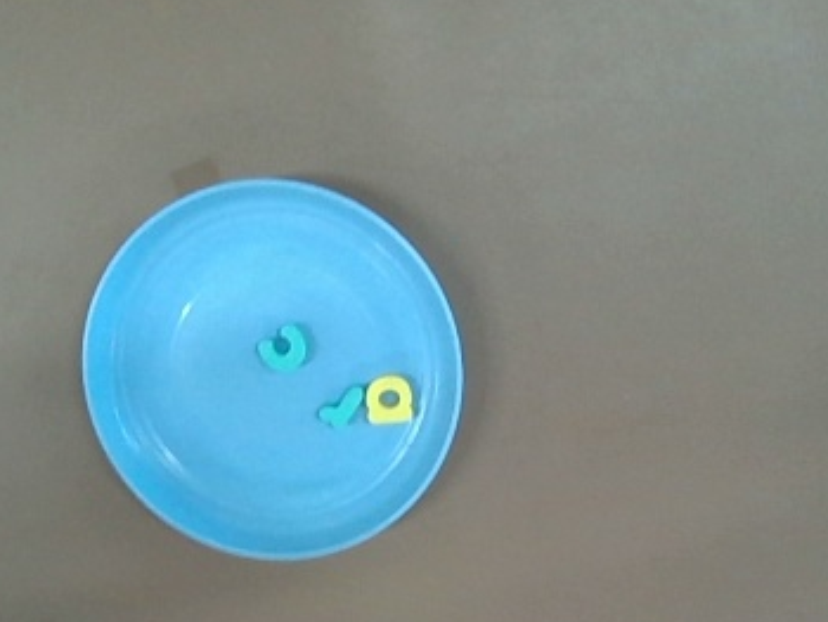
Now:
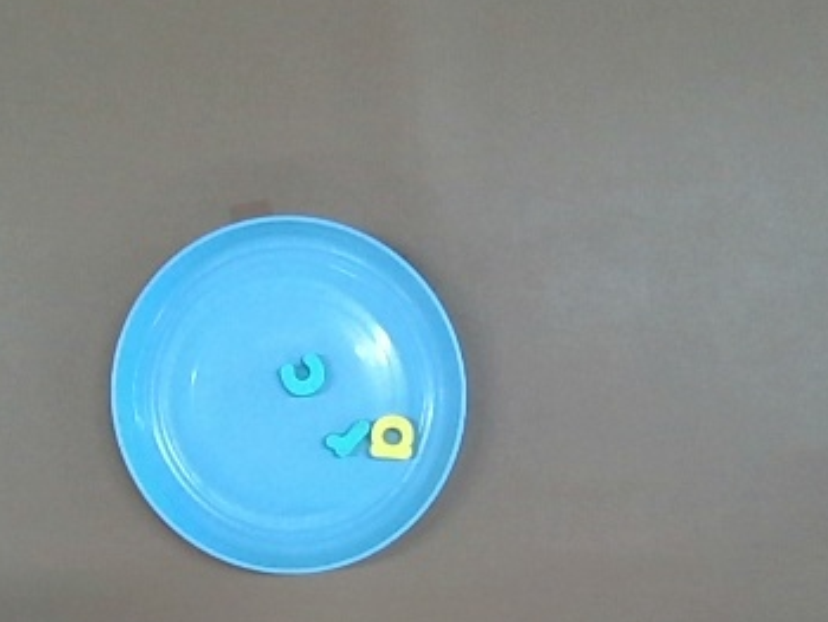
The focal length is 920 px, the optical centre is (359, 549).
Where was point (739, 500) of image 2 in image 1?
[781, 416]
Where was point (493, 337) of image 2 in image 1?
[486, 274]
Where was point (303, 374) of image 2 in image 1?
[284, 348]
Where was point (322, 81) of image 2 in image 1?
[253, 3]
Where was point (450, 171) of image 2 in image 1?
[415, 88]
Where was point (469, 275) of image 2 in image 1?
[452, 208]
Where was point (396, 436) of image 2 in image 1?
[393, 398]
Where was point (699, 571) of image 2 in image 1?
[739, 497]
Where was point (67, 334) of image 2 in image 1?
[32, 336]
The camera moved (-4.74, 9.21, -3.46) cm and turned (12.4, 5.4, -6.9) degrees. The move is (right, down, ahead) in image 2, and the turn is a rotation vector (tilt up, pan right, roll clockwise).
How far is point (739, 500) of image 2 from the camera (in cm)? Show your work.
Match in image 1: (781, 416)
Lens distortion: small
Without the rotation = (781, 416) rotated by (-12.4, -5.4, 6.9) degrees = (680, 662)
Parallax in y = 662 - 500 = 162 px
Pixels from centre = 662 - 549 = 113 px
Depth = (focal length * move down - pixels from centre * move ahead) / parallax = (920 * 9.21 - 113 * (-3.46)) / 162 = (8473.2 - (-390.98)) / 162 = 8864.18 / 162 = 54.7 cm
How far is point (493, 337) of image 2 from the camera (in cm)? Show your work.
Match in image 1: (486, 274)
Lens distortion: small
Without the rotation = (486, 274) rotated by (-12.4, -5.4, 6.9) degrees = (414, 493)
Parallax in y = 493 - 337 = 156 px
Pixels from centre = 493 - 549 = -56 px
Depth = (focal length * move down - pixels from centre * move ahead) / parallax = (920 * 9.21 - (-56) * (-3.46)) / 156 = (8473.2 - 193.76) / 156 = 8279.44 / 156 = 53.1 cm
